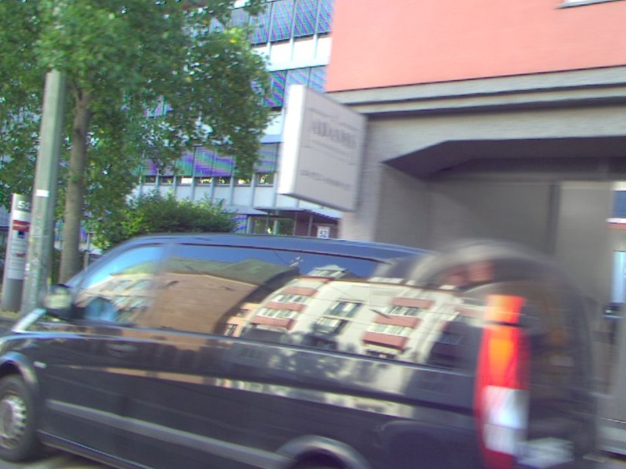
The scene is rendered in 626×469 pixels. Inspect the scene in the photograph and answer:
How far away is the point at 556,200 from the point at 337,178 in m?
2.86

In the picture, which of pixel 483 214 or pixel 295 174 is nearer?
pixel 295 174

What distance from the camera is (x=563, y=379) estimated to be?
322 cm

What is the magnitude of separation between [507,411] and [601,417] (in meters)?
1.32

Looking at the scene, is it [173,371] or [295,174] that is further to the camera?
[295,174]

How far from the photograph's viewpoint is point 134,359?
14.4 ft

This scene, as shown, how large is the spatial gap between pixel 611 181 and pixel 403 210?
2871 millimetres

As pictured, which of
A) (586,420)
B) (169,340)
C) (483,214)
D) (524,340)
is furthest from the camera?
(483,214)

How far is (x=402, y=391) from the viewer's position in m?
3.06

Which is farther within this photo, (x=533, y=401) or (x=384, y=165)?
(x=384, y=165)

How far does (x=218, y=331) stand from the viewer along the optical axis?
3959 millimetres

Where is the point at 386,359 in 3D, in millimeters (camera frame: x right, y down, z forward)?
(359, 584, 3130)

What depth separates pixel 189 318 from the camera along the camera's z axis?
4.18m

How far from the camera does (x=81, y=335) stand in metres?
4.88

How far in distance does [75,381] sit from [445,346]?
2.98 m

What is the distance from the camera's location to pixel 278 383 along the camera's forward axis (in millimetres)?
3527

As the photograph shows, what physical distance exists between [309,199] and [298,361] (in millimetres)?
4798

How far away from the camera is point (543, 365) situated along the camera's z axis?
3.00 metres

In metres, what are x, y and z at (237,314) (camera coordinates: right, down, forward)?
(-0.44, 0.46, 3.90)

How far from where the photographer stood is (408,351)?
122 inches

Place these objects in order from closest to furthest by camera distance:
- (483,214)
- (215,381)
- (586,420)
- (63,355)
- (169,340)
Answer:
(586,420) → (215,381) → (169,340) → (63,355) → (483,214)

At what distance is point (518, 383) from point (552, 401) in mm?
319

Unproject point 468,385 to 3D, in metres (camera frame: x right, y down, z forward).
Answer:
(0.71, 0.66, 2.87)
